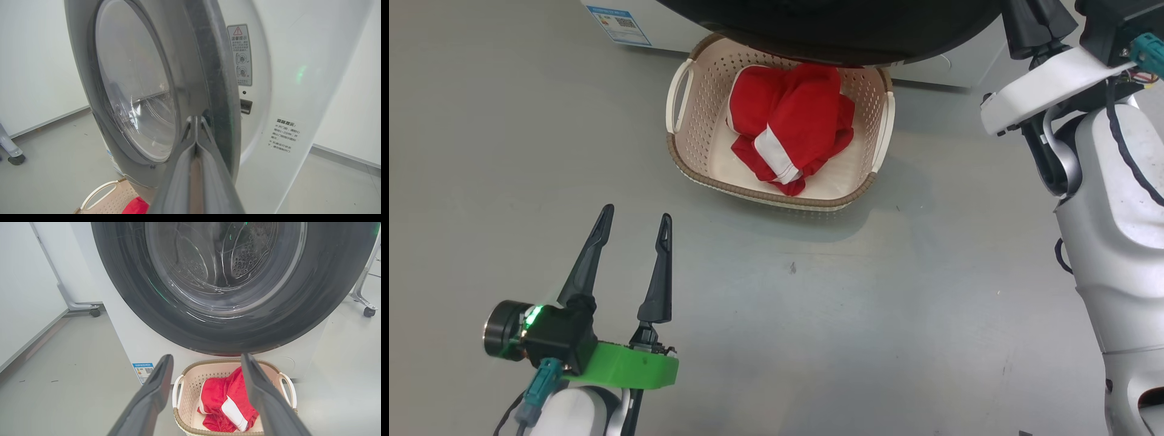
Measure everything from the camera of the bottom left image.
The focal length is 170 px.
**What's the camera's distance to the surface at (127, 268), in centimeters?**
37.4 centimeters

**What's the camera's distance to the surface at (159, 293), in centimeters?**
40.4 centimeters

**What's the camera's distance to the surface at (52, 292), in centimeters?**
102.3 centimeters

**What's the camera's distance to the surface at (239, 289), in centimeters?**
42.0 centimeters

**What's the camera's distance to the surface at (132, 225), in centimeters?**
34.7 centimeters

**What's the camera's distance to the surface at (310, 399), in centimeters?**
56.0 centimeters

